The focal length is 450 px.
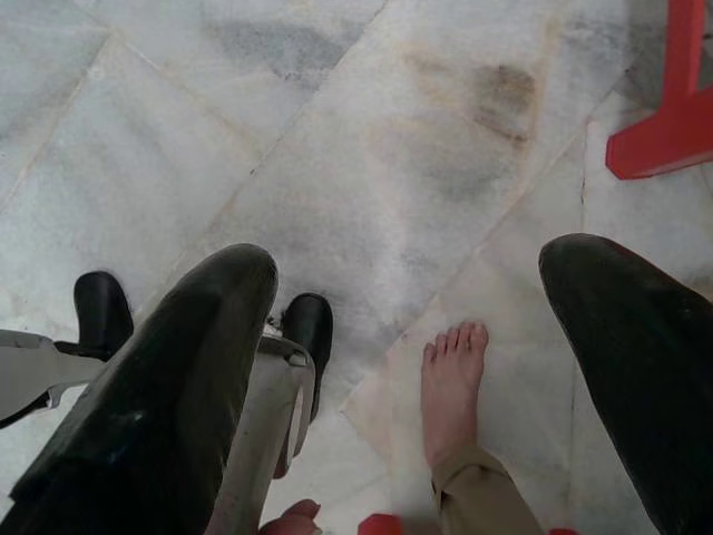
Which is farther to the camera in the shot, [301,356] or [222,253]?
[301,356]

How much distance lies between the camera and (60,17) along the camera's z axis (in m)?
0.626

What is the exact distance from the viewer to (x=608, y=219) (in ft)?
2.107

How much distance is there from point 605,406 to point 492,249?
23.23 inches

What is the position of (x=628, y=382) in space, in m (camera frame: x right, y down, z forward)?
(0.043, 0.019, 0.072)

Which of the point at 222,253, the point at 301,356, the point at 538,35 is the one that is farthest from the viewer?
the point at 538,35

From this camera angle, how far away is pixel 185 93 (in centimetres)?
63.5

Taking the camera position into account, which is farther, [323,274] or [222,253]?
[323,274]

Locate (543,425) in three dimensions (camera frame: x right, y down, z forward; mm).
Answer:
(277, 243, 671)

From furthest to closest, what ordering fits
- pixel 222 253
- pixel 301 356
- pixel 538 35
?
pixel 538 35 > pixel 301 356 > pixel 222 253

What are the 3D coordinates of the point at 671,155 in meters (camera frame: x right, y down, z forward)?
(0.359, -0.122, 0.514)

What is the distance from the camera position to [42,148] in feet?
2.113

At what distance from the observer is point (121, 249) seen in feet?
2.148

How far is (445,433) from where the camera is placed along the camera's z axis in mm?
617

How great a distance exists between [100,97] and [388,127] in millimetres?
410

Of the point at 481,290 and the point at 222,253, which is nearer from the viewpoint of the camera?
the point at 222,253

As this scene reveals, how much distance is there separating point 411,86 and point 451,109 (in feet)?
0.214

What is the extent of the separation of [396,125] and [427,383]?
370 millimetres

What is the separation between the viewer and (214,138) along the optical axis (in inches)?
25.22

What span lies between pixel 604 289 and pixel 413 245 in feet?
1.874

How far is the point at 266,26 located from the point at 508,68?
0.343 meters

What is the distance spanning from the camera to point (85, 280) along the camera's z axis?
64.1 centimetres

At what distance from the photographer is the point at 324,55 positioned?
62.8 centimetres
